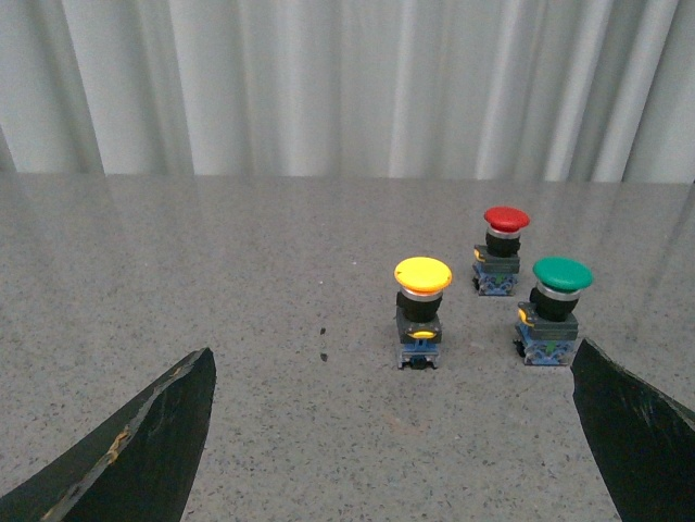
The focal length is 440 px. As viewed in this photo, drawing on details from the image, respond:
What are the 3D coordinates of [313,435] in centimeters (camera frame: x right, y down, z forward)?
(-2.1, 10.4, 26.7)

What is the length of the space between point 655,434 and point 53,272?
511mm

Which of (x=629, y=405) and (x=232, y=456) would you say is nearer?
(x=629, y=405)

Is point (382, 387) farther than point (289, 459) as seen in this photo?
Yes

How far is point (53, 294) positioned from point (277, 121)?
1.374 ft

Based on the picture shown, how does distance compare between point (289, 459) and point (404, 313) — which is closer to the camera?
point (289, 459)

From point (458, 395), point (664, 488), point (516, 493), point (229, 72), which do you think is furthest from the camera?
point (229, 72)

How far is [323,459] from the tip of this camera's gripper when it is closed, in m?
0.177

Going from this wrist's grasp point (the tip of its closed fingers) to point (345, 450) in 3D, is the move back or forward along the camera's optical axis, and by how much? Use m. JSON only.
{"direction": "forward", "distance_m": 0.156}

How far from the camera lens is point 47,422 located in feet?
0.903

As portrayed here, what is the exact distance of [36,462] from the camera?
9.83 inches

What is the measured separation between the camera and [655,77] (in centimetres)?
65.6

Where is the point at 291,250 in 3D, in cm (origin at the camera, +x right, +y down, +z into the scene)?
(-6.2, -1.9, 48.6)

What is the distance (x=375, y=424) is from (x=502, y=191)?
19.64 inches

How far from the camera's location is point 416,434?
26.8 centimetres

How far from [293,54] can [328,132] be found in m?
0.125

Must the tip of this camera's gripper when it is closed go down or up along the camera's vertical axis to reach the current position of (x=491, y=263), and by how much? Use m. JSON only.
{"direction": "up", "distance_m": 0.025}

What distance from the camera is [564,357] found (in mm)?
319

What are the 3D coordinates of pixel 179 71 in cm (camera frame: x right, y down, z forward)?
(-24.9, -29.1, 64.0)

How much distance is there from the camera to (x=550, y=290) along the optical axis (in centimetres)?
29.6

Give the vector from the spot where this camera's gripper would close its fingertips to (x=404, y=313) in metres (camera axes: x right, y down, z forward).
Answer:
(0.031, 0.011, 0.200)

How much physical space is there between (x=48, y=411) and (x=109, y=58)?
563 mm

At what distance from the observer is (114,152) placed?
0.704 meters

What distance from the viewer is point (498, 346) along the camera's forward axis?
34.3 cm

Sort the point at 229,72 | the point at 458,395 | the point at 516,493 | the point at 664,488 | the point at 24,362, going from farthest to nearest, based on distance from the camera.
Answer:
1. the point at 229,72
2. the point at 24,362
3. the point at 458,395
4. the point at 516,493
5. the point at 664,488

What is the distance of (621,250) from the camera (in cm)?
49.0

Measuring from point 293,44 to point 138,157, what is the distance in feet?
1.054
